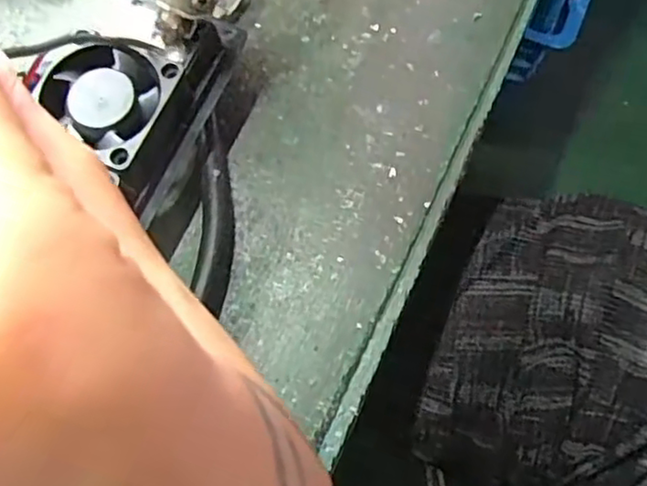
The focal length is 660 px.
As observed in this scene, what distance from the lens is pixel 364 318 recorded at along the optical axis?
0.231 meters

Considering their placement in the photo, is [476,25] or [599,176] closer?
[476,25]

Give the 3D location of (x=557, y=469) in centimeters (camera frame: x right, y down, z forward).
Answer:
(13.2, 12.7, 36.9)

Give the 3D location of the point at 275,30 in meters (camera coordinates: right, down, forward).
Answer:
(-0.019, -0.086, 0.265)

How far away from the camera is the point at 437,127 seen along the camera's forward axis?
0.832ft

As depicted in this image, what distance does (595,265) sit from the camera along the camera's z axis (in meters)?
0.350

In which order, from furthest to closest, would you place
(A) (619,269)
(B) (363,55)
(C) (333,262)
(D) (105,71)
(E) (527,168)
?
1. (E) (527,168)
2. (A) (619,269)
3. (B) (363,55)
4. (C) (333,262)
5. (D) (105,71)

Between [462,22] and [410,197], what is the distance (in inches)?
3.20

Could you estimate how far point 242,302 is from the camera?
9.07 inches

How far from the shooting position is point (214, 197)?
23.0 centimetres

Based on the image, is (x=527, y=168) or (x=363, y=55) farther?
(x=527, y=168)

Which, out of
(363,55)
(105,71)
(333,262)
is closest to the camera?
(105,71)

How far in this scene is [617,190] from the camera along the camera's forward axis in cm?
113.4

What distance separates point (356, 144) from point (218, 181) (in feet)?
0.182

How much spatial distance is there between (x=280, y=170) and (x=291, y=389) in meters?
0.081

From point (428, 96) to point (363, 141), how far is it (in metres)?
0.032

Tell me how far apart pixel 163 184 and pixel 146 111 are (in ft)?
0.077

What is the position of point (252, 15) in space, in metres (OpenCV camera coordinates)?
(-0.029, -0.092, 0.266)

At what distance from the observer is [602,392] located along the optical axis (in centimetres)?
35.3

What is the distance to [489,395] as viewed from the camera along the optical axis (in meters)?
0.373

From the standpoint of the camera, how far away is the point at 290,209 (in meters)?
0.242

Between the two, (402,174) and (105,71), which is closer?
(105,71)

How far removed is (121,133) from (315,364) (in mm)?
99
